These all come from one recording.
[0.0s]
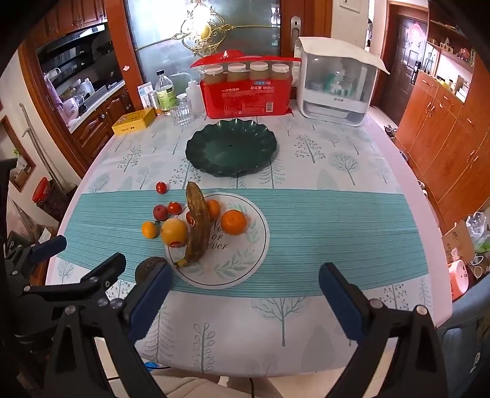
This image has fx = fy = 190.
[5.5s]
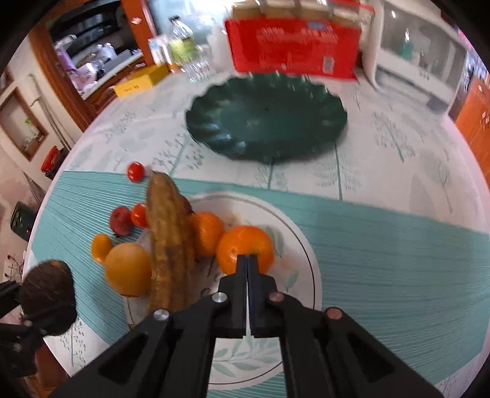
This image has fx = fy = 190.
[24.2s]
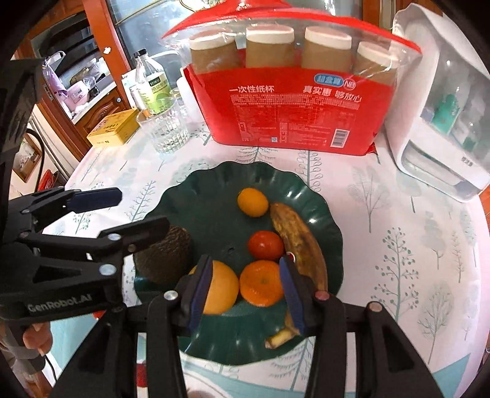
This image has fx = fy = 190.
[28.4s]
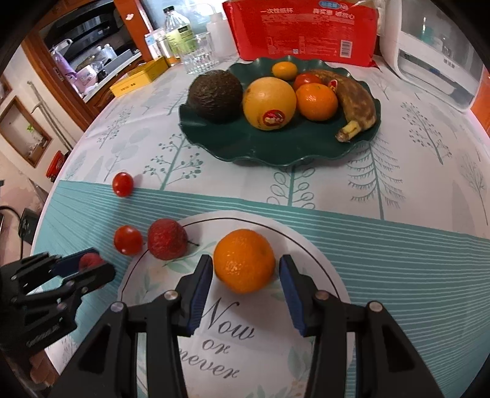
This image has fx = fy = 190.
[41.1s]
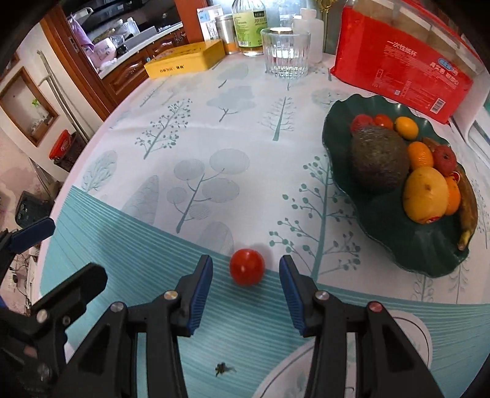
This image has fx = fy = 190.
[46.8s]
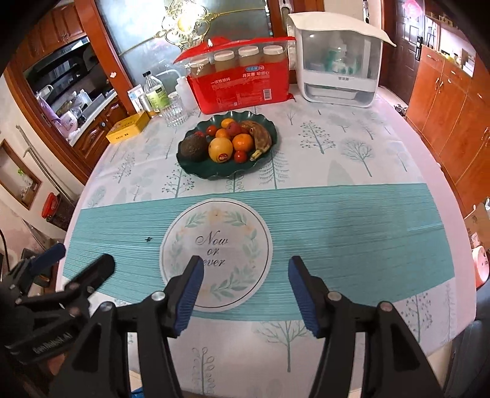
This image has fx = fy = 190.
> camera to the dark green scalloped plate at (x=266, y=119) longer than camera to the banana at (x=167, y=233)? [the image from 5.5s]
Yes
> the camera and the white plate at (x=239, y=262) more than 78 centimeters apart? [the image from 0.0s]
No
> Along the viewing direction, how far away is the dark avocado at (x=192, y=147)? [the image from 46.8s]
That's 37.3 centimeters.
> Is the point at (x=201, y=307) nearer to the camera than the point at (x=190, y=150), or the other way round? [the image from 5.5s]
The point at (x=201, y=307), by the look of it.
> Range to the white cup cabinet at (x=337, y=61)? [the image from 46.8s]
35.3 centimeters from the camera.
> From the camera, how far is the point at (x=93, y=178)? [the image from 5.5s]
26.0 centimeters, roughly.
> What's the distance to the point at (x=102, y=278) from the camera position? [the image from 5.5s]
Depth: 17.3 centimeters.
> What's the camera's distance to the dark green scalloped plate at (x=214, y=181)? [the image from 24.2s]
It's about 25.1 centimeters away.
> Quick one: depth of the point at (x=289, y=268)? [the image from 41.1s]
Depth: 9.7 centimeters.
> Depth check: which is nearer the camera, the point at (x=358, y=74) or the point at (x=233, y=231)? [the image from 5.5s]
That's the point at (x=233, y=231).
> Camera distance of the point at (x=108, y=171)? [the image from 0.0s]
Around 48.9 centimeters.
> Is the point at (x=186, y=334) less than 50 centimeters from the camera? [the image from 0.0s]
Yes
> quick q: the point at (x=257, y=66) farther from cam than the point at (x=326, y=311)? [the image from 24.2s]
Yes
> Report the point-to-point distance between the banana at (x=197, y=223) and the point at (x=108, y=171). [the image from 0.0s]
Estimated: 43.9 centimeters.
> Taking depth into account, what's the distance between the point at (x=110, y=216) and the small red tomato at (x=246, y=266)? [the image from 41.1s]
My estimate is 18.2 centimeters.
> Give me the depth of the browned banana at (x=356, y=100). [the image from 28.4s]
The camera is 12.9 centimeters from the browned banana at (x=356, y=100).
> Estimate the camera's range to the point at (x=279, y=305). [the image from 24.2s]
The camera is 17.3 centimeters from the point at (x=279, y=305).
